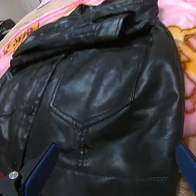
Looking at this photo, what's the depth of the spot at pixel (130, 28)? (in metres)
0.248
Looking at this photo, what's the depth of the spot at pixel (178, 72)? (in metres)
0.143
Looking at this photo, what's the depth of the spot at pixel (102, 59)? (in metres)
0.225
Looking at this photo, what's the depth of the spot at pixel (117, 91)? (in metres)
0.172
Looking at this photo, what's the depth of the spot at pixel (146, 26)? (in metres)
0.238
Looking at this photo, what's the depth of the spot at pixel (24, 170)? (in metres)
0.075
